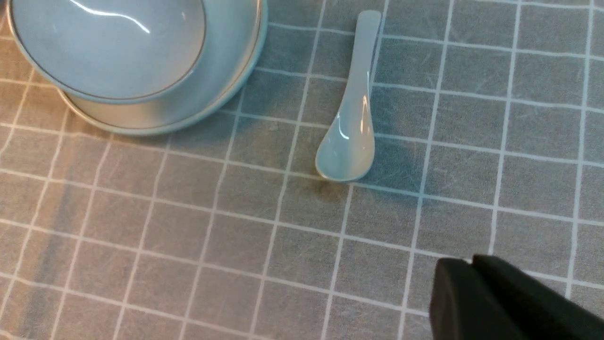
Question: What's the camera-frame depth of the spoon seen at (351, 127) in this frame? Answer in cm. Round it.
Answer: 31 cm

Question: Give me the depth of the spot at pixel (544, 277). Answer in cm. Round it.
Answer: 28 cm

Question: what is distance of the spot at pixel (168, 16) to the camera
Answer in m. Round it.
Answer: 0.31 m

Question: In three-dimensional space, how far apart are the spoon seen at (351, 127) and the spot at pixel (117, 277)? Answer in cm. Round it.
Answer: 20 cm

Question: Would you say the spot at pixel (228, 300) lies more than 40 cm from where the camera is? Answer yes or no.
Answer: No

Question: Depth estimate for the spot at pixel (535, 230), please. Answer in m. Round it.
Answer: 0.29 m

